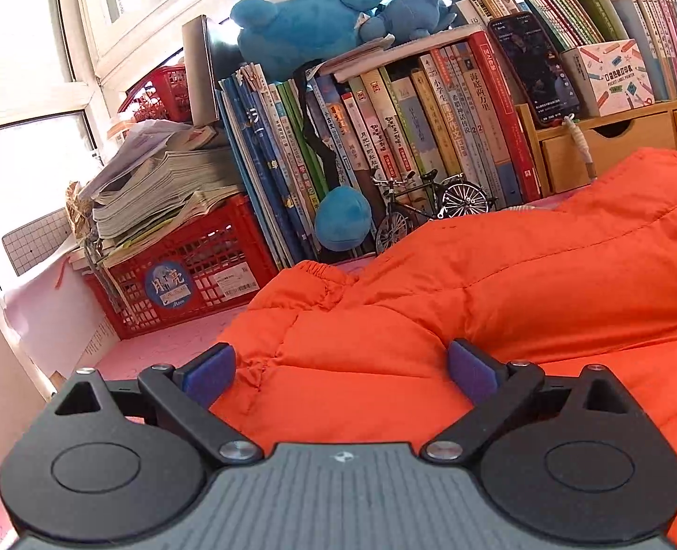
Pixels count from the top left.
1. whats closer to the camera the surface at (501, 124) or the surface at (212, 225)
Looks like the surface at (501, 124).
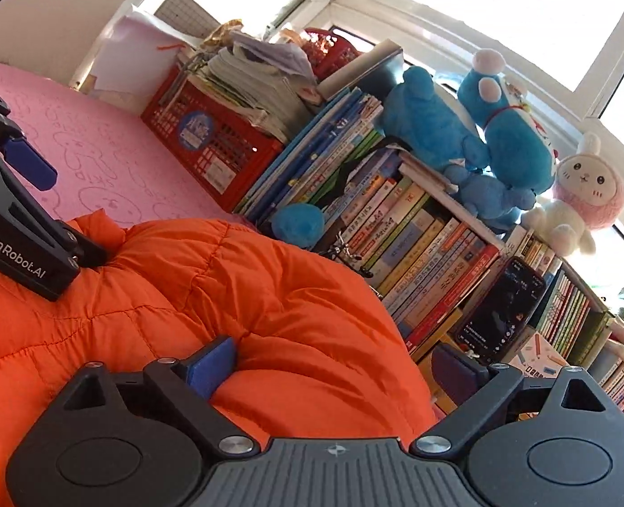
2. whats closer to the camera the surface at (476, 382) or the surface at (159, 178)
Looks like the surface at (476, 382).
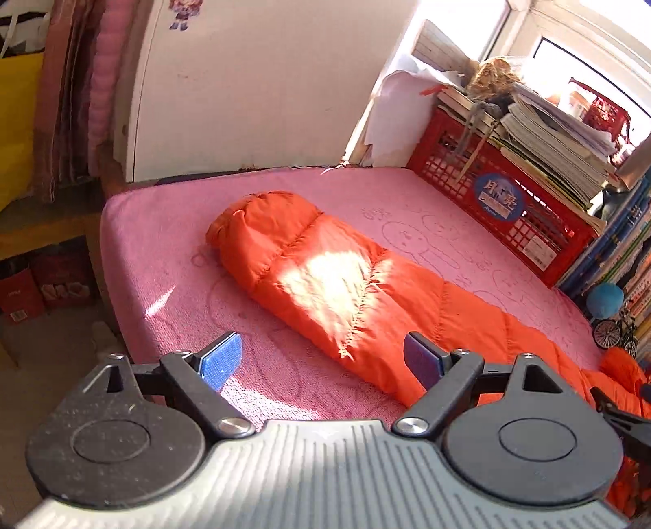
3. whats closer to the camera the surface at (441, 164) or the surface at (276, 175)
Looks like the surface at (276, 175).
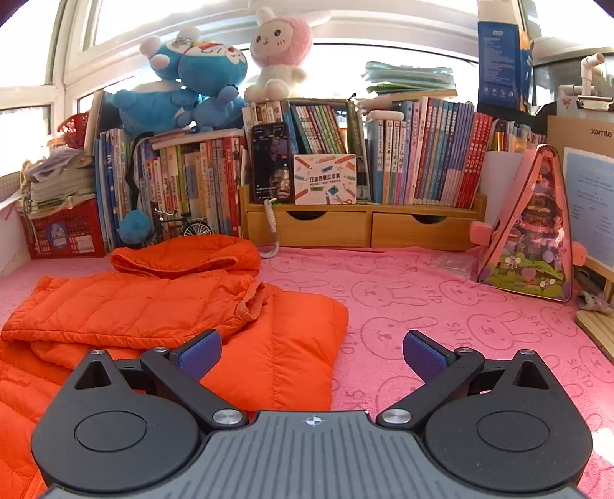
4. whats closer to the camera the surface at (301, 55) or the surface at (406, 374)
Looks like the surface at (406, 374).
